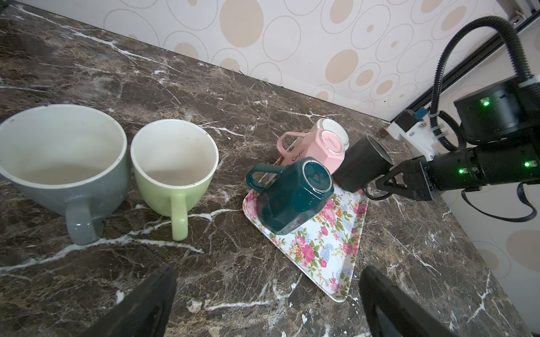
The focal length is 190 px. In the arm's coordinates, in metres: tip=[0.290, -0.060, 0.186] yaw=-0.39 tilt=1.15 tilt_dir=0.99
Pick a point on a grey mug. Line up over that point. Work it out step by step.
Grey mug: pixel (58, 163)
Spot straight below the gripper: (204, 303)
Offset right in the picture ≈ -0.177 m
Offset up in the picture ≈ 0.107 m
Picture right, in the arm's axes = (cos(yaw), sin(yaw)) = (cos(-0.39), sin(-0.39)) = (0.925, -0.380)
Picture up, in the arm's axes = (-sin(yaw), cos(yaw)) = (0.380, 0.925)
Move = offset right · picture right + offset up · picture up = -0.177 · (0.925, -0.380) + 0.107 · (0.380, 0.925) = (-0.123, 0.166) m
New position = tip + move = (0.290, -0.060) + (-0.123, 0.166) = (0.167, 0.106) m
Distance to move = √((-0.123)² + 0.166²) = 0.207 m
Already lined up (within 0.02 m)? 0.207 ≥ 0.02, so no
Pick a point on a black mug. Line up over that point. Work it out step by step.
Black mug: pixel (360, 164)
Spot straight below the gripper: (204, 303)
Offset right in the picture ≈ 0.251 m
Offset up in the picture ≈ 0.216 m
Picture right, in the arm's axes = (cos(yaw), sin(yaw)) = (cos(-0.39), sin(-0.39)) = (0.925, -0.380)
Picture up, in the arm's axes = (-sin(yaw), cos(yaw)) = (0.380, 0.925)
Move = offset right · picture right + offset up · picture up = 0.251 · (0.925, -0.380) + 0.216 · (0.380, 0.925) = (0.314, 0.104) m
New position = tip + move = (0.290, -0.060) + (0.314, 0.104) = (0.604, 0.044) m
Distance to move = √(0.314² + 0.104²) = 0.331 m
Already lined up (within 0.02 m)? 0.331 ≥ 0.02, so no
